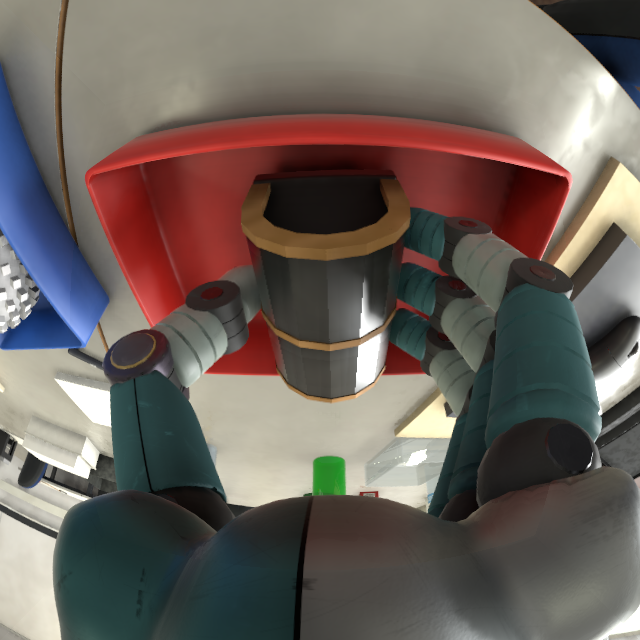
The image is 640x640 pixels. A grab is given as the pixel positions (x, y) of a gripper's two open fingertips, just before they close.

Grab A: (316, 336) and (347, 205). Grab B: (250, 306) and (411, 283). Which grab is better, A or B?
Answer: B

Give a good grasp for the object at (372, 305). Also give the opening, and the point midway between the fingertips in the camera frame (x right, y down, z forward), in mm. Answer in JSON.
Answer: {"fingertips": [[249, 305], [409, 301]], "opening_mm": 90, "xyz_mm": [5, -9, 176]}

